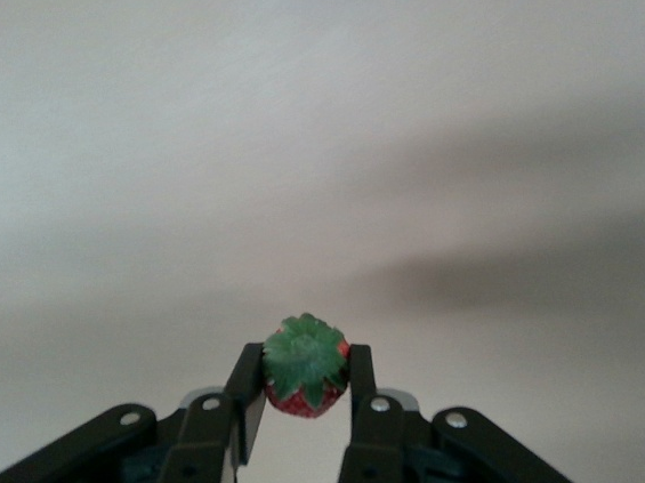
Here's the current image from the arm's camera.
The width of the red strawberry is 0.028 meters.
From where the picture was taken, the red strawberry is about 0.144 meters away.
